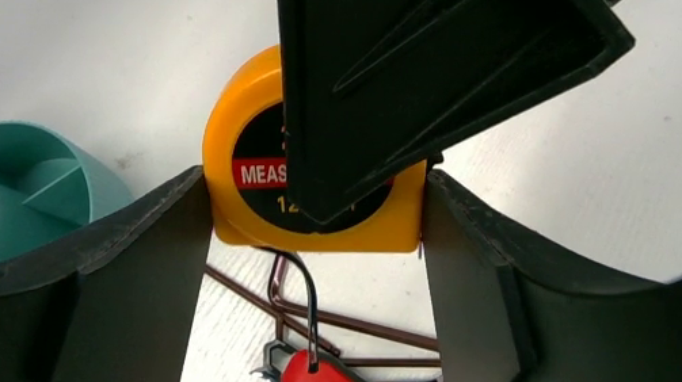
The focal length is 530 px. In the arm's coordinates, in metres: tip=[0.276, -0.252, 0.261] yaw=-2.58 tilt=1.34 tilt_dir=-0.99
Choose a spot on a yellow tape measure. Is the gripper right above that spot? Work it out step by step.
Yellow tape measure: at (242, 148)
Where the gripper would land: (315, 179)
Gap right in the picture ~ -0.015 m
Gap up in the picture ~ 0.000 m
Picture right, in the arm's axes = (cos(yaw), sin(yaw)) = (cos(-2.58), sin(-2.58)) = (-0.846, -0.533)
Picture up, in the arm's axes = (-sin(yaw), cos(yaw)) = (0.533, -0.846)
Move = gap right * picture right + gap up * picture up = -0.015 * (-0.846, -0.533) + 0.000 * (0.533, -0.846) = (0.013, 0.008) m
New position = tip + move = (0.276, -0.252) + (0.013, 0.008) = (0.289, -0.244) m
Distance to move = sqrt(0.013**2 + 0.008**2) = 0.015 m
Lined up (within 0.02 m)? 0.015 < 0.02, so yes
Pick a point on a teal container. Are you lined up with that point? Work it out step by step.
Teal container: at (4, 188)
Where the gripper would land: (315, 179)
Gap right in the picture ~ -0.211 m
Gap up in the picture ~ 0.052 m
Picture right, in the arm's axes = (cos(yaw), sin(yaw)) = (cos(-2.58), sin(-2.58)) = (-0.846, -0.533)
Picture up, in the arm's axes = (-sin(yaw), cos(yaw)) = (0.533, -0.846)
Move = gap right * picture right + gap up * picture up = -0.211 * (-0.846, -0.533) + 0.052 * (0.533, -0.846) = (0.206, 0.068) m
New position = tip + move = (0.276, -0.252) + (0.206, 0.068) = (0.482, -0.184) m
Distance to move = sqrt(0.206**2 + 0.068**2) = 0.217 m
Lined up (within 0.02 m)? 0.217 >= 0.02, so no
